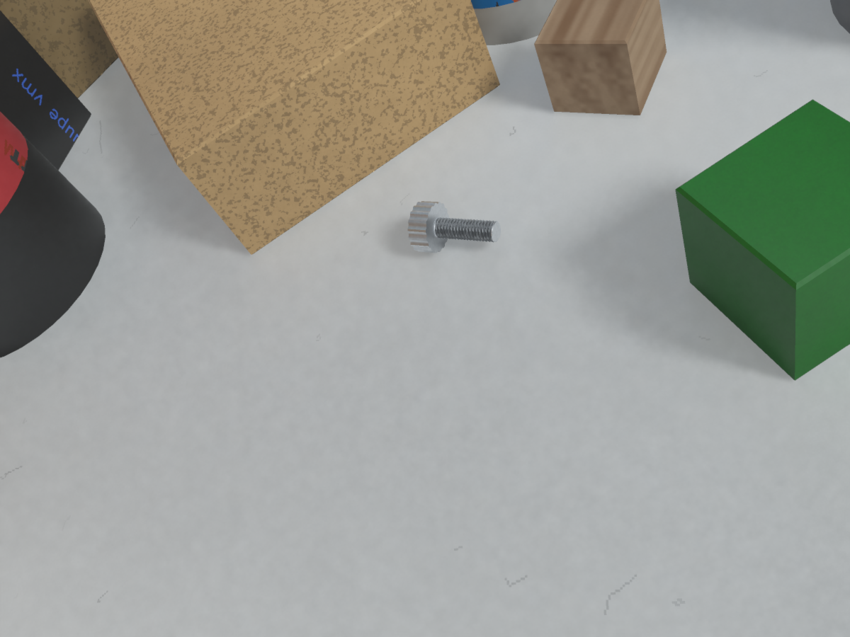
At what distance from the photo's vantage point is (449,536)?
183 mm

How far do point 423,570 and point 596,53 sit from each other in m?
0.144

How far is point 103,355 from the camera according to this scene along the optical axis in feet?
0.851

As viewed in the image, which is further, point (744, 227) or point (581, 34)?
point (581, 34)

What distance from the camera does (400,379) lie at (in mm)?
213

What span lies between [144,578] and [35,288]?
0.114 metres

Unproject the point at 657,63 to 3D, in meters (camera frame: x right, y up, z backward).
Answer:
(0.069, 0.076, -0.241)

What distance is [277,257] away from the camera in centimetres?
25.7

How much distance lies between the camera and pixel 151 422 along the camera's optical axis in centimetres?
23.5

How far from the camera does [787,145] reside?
0.550 feet

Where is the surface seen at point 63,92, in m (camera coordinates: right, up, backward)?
(-0.150, 0.094, -0.335)

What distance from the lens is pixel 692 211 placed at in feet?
0.561

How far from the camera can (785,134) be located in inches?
6.67

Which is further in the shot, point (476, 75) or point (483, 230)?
point (476, 75)

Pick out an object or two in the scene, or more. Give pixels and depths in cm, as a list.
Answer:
- bolt (440, 228): 22.6 cm

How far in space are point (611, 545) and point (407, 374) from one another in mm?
70

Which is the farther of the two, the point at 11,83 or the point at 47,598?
the point at 11,83

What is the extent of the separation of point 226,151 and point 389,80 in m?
0.053
